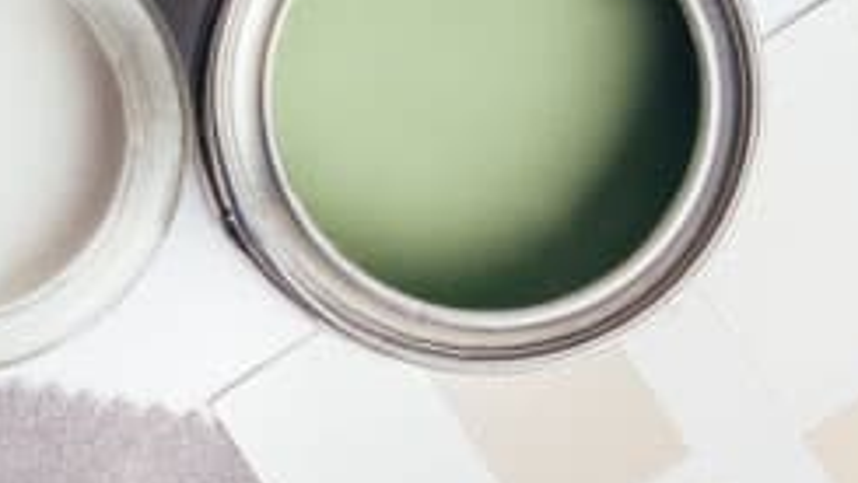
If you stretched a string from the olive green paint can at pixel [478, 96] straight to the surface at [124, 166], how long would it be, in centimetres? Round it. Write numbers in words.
Five centimetres.
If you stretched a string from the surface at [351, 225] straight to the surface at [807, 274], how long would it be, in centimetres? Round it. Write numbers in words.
Seven centimetres.
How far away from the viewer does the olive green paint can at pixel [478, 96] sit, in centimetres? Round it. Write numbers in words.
Fifty-seven centimetres.
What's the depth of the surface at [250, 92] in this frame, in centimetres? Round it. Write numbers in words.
Fifty-five centimetres.
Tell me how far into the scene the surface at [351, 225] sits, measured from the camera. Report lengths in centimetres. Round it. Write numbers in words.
Fifty-seven centimetres.
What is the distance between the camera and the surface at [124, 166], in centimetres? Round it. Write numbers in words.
Fifty-seven centimetres.
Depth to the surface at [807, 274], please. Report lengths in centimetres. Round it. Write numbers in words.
Fifty-nine centimetres.
